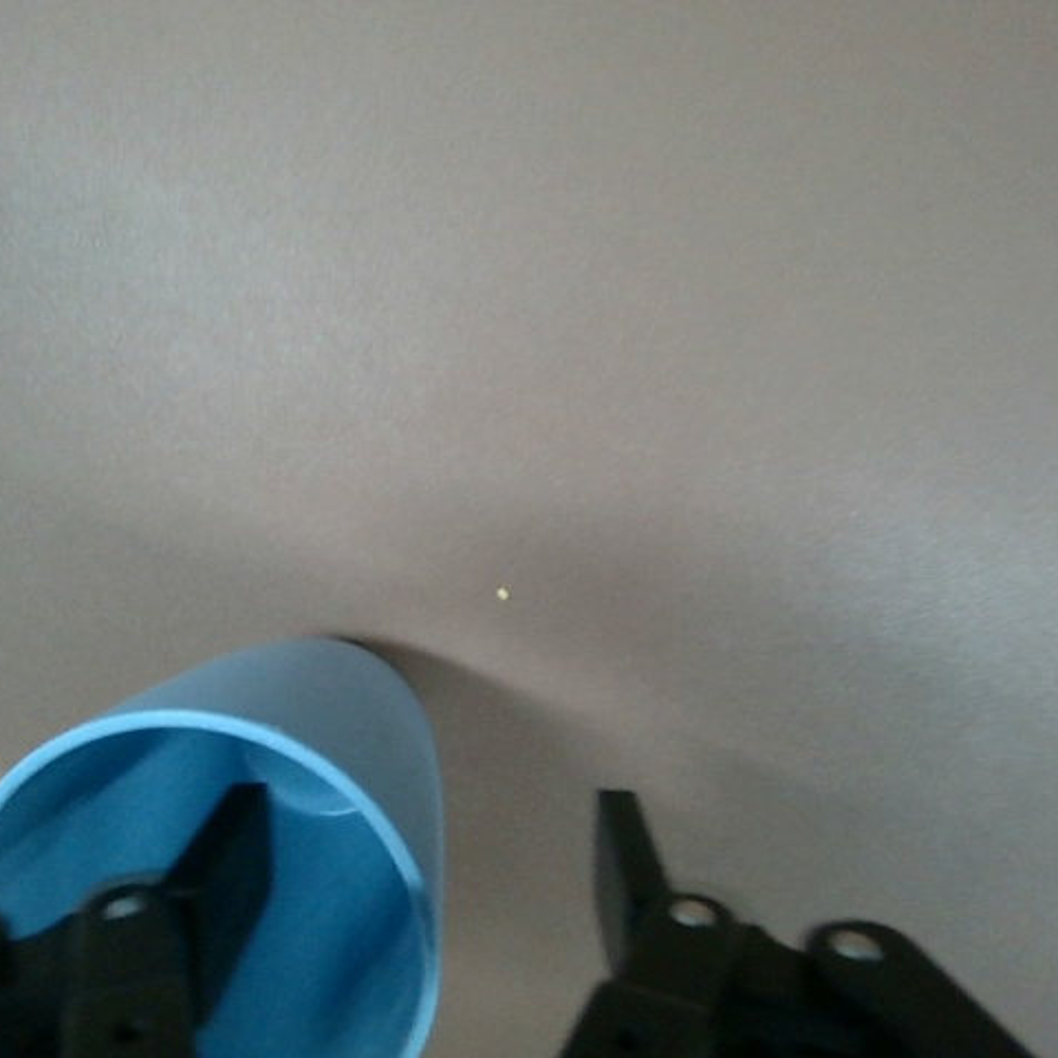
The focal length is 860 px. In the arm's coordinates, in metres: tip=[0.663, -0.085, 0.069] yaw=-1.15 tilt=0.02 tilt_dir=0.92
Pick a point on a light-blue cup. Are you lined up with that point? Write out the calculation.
Light-blue cup: at (349, 724)
Spot straight below the gripper: (431, 861)
Error right in the image ≈ -0.013 m
Error up in the image ≈ 0.031 m
Image right, in the arm's axes = (cos(yaw), sin(yaw)) = (cos(-1.15), sin(-1.15)) = (0.408, -0.913)
Image up, in the arm's axes = (-sin(yaw), cos(yaw)) = (0.913, 0.408)
Move = error right × image right + error up × image up = -0.013 × (0.408, -0.913) + 0.031 × (0.913, 0.408) = (0.023, 0.025) m
Goal = tip + move = (0.663, -0.085) + (0.023, 0.025) = (0.686, -0.060) m
Distance to move = √(0.023² + 0.025²) = 0.034 m
Lined up (within 0.02 m)? 0.034 ≥ 0.02, so no
